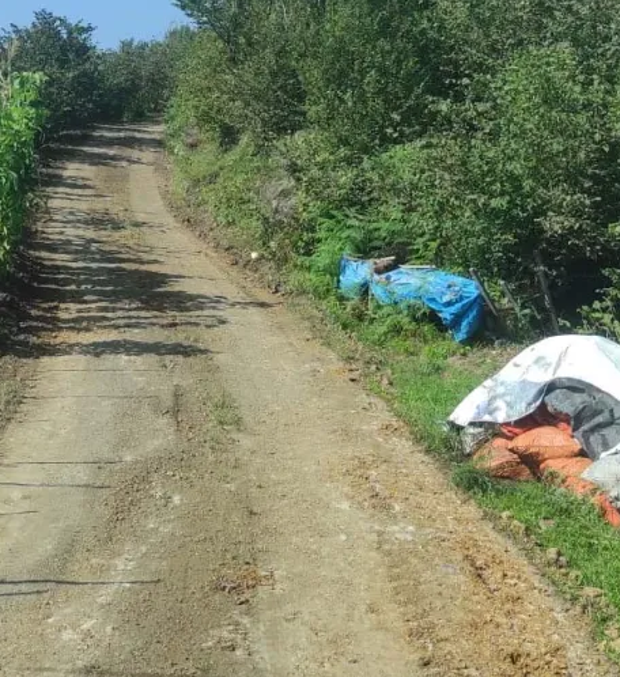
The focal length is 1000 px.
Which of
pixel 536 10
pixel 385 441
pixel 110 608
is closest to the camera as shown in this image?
pixel 110 608

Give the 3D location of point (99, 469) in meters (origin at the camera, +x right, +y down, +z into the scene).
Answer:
(-1.77, 1.10, 8.37)

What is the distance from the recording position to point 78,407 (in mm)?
9993

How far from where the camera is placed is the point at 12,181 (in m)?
14.1

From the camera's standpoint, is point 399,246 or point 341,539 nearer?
point 341,539

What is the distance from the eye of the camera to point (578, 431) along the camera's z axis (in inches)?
341

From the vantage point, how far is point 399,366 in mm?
12316

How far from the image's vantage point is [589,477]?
8064mm

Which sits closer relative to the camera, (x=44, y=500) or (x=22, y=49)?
(x=44, y=500)

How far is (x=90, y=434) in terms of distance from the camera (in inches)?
363

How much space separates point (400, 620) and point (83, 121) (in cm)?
3834

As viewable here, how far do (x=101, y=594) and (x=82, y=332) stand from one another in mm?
7320

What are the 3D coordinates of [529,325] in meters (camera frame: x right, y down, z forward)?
(2.92, -0.20, 13.92)

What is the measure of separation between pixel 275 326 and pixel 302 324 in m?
0.45

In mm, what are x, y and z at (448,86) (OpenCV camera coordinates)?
(2822, -5194, 20583)

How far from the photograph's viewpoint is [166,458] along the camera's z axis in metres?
8.72

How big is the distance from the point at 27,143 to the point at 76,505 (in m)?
10.6

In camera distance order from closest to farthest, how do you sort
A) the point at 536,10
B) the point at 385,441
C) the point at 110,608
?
the point at 110,608
the point at 385,441
the point at 536,10

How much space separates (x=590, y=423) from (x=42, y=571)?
15.1ft

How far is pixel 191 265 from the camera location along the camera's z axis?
1852 cm

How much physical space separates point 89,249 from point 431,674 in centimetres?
1487

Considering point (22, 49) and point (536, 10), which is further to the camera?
point (22, 49)

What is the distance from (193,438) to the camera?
30.5ft
